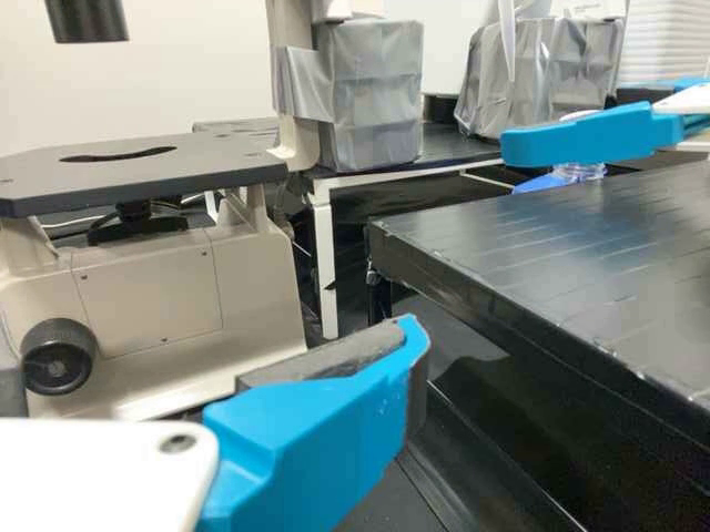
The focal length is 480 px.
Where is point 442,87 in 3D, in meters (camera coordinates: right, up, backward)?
(0.118, 0.243, -0.658)

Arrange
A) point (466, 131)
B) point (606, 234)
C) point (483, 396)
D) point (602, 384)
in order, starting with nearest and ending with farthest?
point (602, 384)
point (606, 234)
point (483, 396)
point (466, 131)

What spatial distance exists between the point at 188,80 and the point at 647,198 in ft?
2.701

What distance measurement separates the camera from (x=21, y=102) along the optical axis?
0.814 m

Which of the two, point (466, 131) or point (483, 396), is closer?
point (483, 396)

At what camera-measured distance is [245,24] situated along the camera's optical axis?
0.904m

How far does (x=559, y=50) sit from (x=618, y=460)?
1.104ft

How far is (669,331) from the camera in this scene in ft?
0.530

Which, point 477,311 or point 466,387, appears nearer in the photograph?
point 477,311

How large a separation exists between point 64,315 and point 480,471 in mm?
288

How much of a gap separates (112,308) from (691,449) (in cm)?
33.7

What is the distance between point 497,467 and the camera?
0.283 metres

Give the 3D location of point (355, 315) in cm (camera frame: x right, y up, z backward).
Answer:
(0.1, -4.9, -48.7)

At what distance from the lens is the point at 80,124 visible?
85.6 centimetres

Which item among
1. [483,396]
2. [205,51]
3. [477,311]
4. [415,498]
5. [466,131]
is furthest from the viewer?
[205,51]

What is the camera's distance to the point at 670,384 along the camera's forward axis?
0.136 m

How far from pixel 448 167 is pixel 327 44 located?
155 mm

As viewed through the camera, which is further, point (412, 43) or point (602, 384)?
point (412, 43)

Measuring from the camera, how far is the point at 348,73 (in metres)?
0.370

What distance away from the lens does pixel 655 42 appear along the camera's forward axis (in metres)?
0.484

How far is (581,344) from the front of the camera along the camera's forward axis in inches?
6.28

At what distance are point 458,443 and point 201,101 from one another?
32.35 inches

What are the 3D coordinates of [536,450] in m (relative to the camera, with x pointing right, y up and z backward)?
(0.107, -0.109, -0.289)
